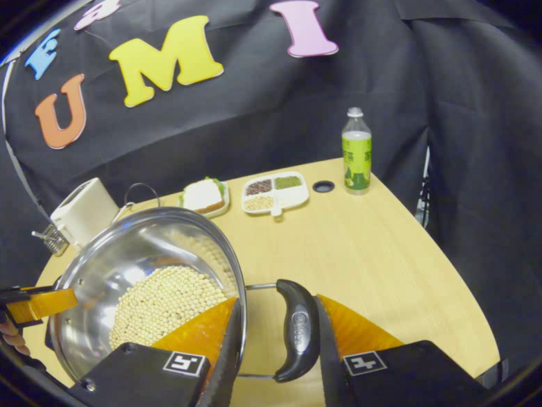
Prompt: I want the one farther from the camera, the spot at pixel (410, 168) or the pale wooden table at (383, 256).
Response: spot at pixel (410, 168)

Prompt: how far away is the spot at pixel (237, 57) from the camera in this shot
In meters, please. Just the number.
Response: 0.561

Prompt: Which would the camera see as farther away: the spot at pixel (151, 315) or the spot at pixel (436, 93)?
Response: spot at pixel (436, 93)

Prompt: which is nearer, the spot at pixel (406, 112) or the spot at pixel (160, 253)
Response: spot at pixel (160, 253)

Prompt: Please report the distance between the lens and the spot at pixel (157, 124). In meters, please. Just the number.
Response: 0.652

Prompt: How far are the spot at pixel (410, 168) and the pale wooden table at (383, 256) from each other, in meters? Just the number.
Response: 0.683

